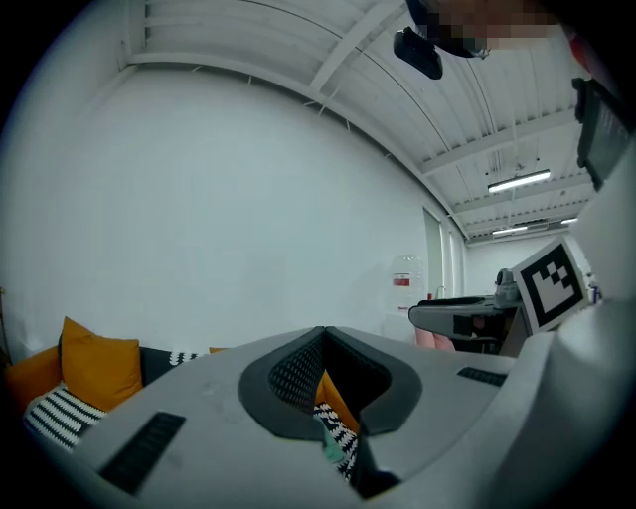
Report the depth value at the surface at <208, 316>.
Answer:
58 cm
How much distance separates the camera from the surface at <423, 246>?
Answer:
181 cm
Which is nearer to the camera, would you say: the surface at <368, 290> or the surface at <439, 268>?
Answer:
the surface at <368, 290>
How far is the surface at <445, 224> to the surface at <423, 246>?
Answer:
187 cm
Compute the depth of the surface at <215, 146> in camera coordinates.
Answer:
65 cm
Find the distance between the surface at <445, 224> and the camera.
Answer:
282 cm
